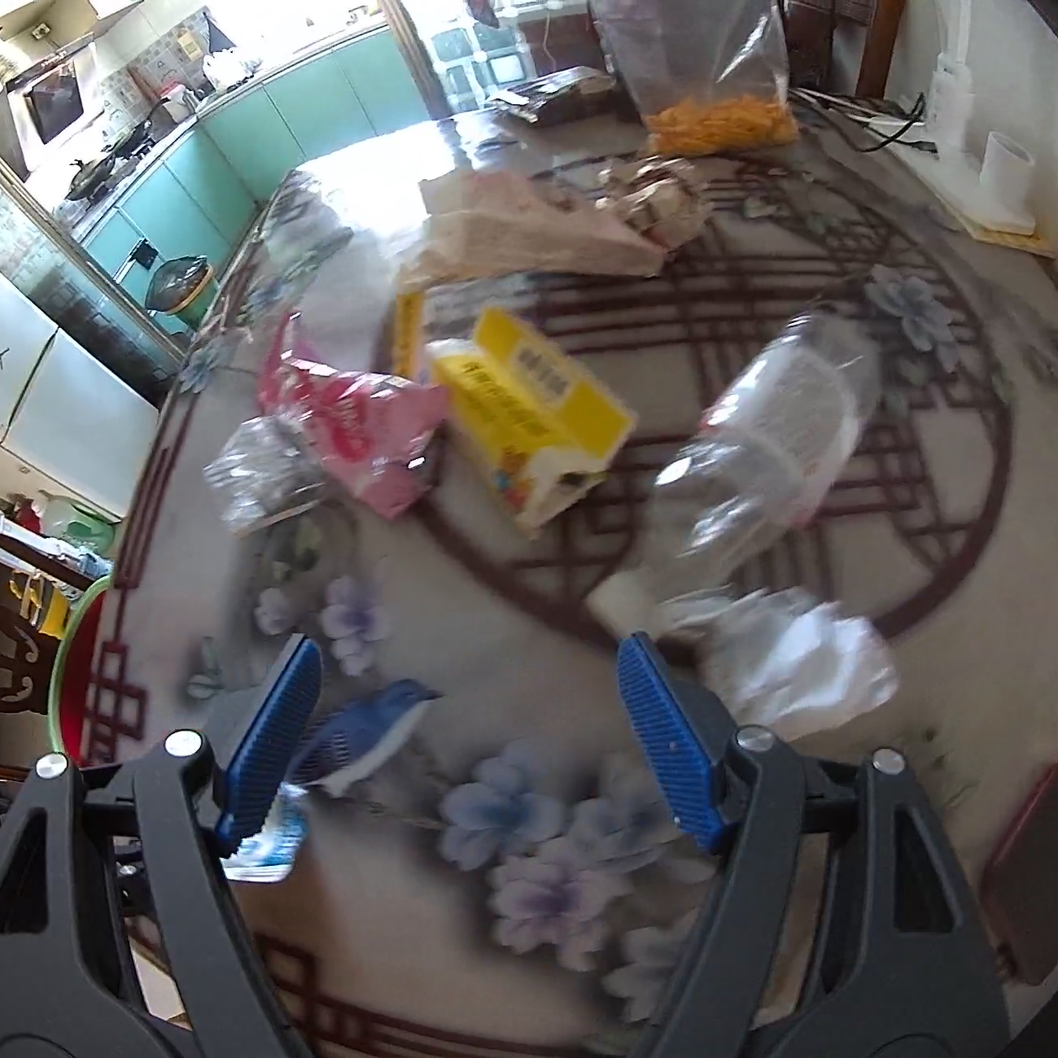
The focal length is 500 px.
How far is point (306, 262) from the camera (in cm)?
41.6
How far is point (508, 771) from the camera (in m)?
0.19
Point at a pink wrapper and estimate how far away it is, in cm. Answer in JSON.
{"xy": [353, 424], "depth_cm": 26.6}
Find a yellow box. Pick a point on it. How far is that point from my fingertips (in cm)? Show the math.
Where the fingertips would meet: pixel (475, 648), depth ≈ 12.9 cm
Yellow box: pixel (532, 408), depth ≈ 23.2 cm
Forward = object depth − fingertip depth = 23.2 − 12.9 = 10.3 cm
Right of the fingertips ≈ 2.8 cm
Down from the fingertips ≈ -8.5 cm
Total distance = √(forward² + right² + down²) = √(10.3² + 2.8² + (-8.5)²) = 13.6 cm
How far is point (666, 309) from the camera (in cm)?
26.7
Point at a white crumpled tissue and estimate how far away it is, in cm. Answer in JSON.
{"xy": [801, 660], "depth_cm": 13.4}
